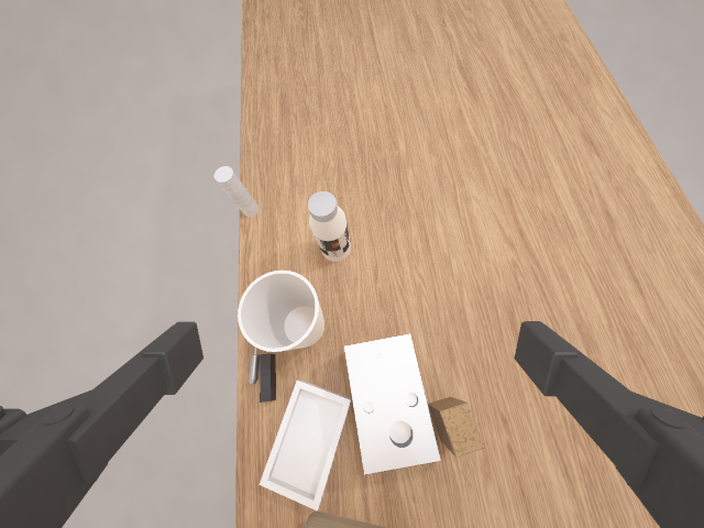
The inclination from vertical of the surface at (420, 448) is 90 degrees.
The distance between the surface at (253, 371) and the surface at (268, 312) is 7.9 cm.
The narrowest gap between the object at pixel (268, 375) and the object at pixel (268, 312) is 1.9 cm.
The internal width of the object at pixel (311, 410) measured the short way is 5.3 cm.
